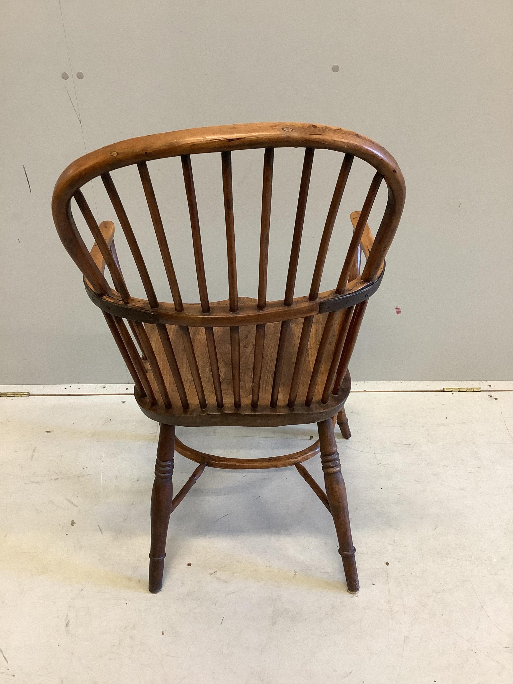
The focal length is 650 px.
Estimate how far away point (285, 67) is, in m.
1.374
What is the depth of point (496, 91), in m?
1.412
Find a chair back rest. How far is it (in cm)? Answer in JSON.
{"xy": [232, 308], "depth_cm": 100.2}
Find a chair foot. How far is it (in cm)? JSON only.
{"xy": [338, 501], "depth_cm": 128.3}
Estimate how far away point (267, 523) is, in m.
1.484
